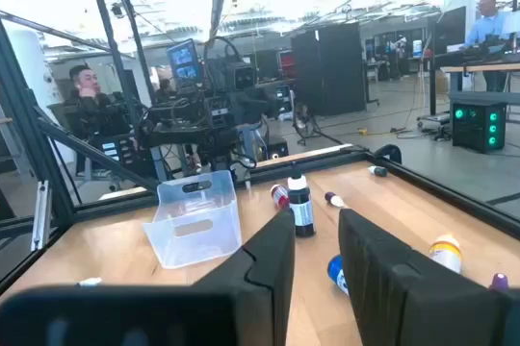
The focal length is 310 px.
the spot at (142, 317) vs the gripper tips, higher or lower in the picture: lower
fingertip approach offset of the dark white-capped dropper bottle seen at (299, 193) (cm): 32.8
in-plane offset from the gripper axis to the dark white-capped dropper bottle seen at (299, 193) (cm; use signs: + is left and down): (-0.3, 13.6)
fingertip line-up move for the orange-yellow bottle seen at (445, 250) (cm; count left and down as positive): (-16.4, 14.8)
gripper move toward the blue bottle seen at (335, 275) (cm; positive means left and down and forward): (-4.0, 17.8, 19.3)
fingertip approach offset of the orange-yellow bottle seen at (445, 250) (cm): 19.8
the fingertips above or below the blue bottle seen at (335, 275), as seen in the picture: above
